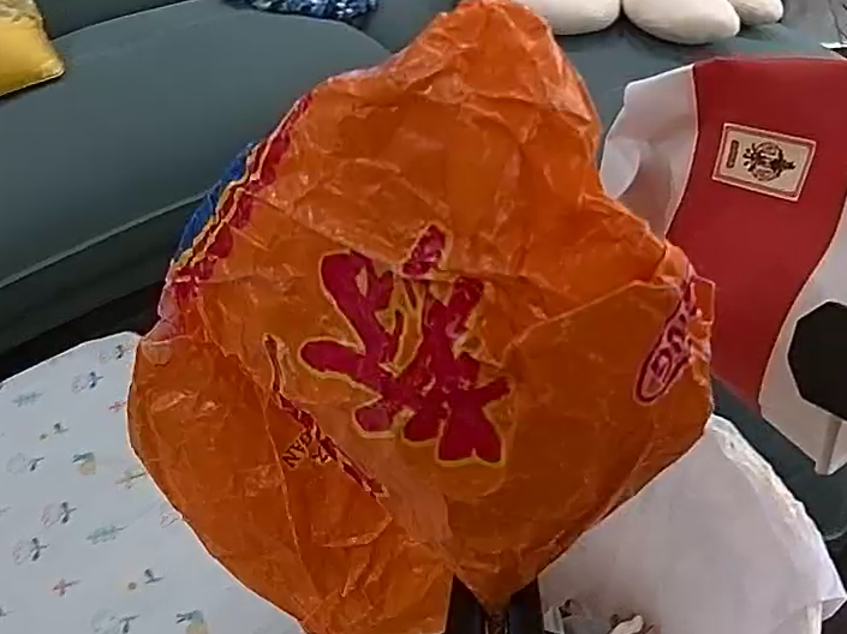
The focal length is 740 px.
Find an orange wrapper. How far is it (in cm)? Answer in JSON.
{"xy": [415, 357], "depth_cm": 9.7}
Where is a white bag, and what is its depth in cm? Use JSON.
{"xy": [807, 184], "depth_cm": 13.5}
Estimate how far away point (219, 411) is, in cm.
11.4
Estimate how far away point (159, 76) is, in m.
0.824
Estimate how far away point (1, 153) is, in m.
0.718
